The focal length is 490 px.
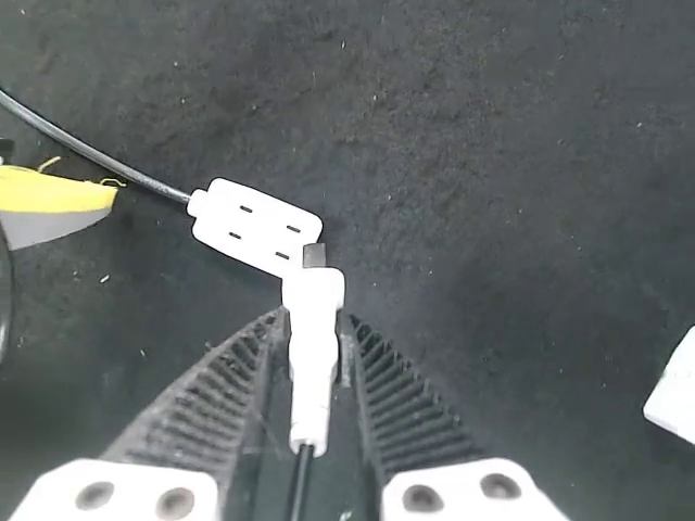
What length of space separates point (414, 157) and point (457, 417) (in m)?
0.152

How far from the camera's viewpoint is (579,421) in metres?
0.225

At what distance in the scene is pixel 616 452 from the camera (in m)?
0.225

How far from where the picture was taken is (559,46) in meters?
0.223

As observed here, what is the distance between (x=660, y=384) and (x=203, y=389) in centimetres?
21.1

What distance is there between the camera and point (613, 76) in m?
0.224

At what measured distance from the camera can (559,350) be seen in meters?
0.225

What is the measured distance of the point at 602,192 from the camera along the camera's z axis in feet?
0.736

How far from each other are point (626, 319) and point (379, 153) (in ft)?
0.443

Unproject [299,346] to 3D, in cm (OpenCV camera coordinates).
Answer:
(-1.0, 2.3, 12.1)

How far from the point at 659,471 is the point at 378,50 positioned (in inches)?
9.11

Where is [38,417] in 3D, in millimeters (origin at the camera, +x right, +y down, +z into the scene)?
(-138, 75, 225)

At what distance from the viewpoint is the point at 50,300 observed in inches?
8.82

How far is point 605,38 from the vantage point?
22.3 cm

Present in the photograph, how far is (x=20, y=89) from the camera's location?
221 mm

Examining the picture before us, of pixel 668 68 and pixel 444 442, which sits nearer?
pixel 444 442

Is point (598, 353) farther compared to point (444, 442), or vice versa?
point (598, 353)

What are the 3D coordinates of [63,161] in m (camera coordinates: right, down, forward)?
(-0.124, -0.041, 0.222)

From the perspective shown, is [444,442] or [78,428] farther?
[78,428]

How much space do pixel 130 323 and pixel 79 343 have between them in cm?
2.5

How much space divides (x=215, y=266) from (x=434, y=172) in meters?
0.109
